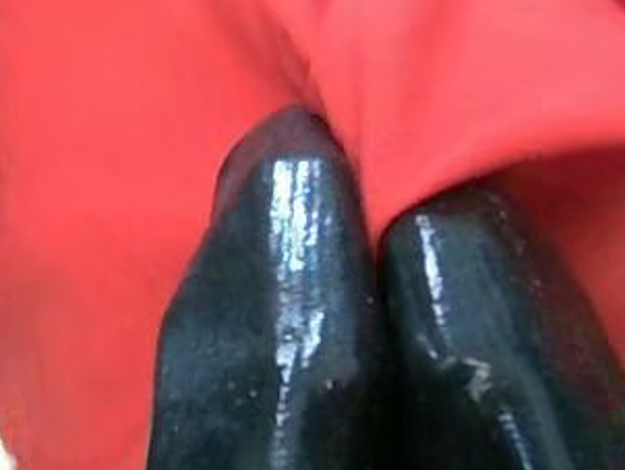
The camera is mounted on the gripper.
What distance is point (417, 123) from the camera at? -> about 7.5 cm
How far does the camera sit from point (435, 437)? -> about 6.0 cm
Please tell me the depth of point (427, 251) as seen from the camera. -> about 6.4 cm
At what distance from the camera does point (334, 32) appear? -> about 8.8 cm
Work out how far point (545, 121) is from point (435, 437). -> about 3.2 cm
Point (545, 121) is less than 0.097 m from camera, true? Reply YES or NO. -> YES
